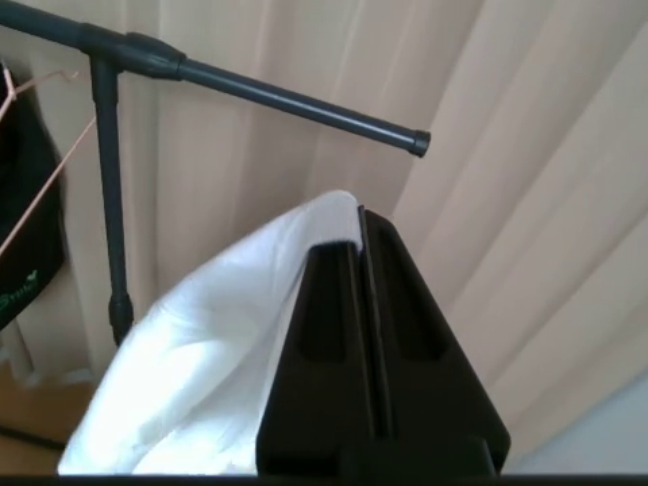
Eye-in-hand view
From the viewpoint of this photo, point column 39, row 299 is 41 inches away.
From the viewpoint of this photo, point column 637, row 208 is 26 inches away.
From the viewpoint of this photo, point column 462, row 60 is 22 inches away.
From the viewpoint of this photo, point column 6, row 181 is 26 inches away.
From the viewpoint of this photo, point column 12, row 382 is 50 inches away.
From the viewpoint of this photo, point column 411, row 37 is 22 inches away.
